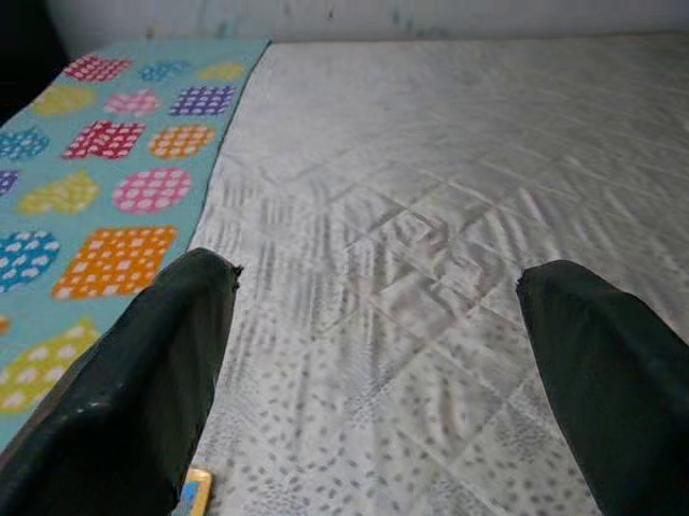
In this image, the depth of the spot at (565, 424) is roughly 3.4 inches.
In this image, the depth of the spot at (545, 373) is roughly 3.7 inches.
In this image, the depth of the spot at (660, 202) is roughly 25.8 inches.
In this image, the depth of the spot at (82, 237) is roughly 25.0 inches.
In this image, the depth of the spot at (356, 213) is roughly 25.6 inches.
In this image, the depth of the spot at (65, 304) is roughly 21.3 inches.
